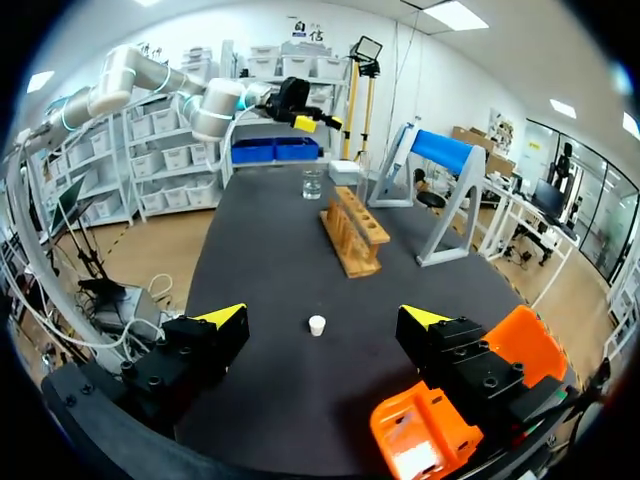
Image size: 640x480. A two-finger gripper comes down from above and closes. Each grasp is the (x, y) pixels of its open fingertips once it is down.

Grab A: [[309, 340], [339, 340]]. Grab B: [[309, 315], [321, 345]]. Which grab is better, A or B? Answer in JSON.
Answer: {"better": "B", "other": "slips"}

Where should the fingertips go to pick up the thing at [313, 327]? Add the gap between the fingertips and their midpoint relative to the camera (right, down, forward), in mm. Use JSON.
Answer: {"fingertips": [[302, 328], [330, 330]], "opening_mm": 41, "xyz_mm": [-11, 137, 281]}

